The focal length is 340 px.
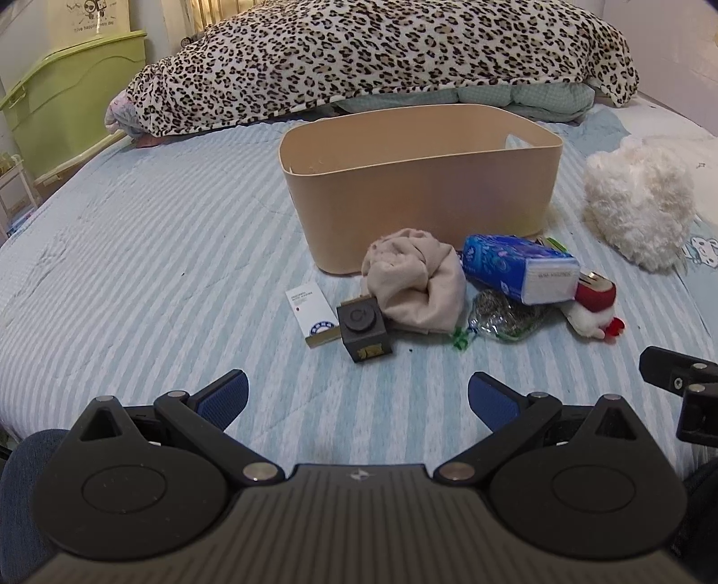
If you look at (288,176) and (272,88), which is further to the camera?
(272,88)

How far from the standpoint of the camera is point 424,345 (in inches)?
10.57

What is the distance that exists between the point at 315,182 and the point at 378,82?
1.901 feet

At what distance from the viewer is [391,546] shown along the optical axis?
1.64 inches

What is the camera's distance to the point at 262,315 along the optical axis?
305mm

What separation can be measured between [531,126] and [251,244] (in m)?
0.378

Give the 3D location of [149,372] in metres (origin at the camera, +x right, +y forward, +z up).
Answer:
(-0.199, 0.264, -0.075)

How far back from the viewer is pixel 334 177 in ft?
0.841

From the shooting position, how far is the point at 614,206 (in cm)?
28.9

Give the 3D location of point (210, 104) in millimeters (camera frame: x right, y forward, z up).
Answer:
(-405, 737, 505)

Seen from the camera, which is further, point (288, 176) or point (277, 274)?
point (277, 274)

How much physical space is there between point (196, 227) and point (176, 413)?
0.414 meters

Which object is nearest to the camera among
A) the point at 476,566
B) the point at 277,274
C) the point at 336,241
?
the point at 476,566

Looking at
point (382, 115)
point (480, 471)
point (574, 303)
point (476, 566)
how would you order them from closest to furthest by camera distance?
point (476, 566)
point (480, 471)
point (574, 303)
point (382, 115)

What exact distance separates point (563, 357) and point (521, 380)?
0.048 meters

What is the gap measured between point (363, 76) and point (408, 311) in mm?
665

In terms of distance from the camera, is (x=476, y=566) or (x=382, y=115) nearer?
(x=476, y=566)

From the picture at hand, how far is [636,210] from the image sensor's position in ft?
0.905

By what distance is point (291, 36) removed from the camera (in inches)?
24.49

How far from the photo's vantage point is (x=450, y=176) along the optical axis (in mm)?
272

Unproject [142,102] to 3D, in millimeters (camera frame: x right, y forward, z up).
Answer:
(-647, 720, 564)

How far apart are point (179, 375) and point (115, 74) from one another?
144.8 cm

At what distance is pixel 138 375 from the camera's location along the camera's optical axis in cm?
26.1
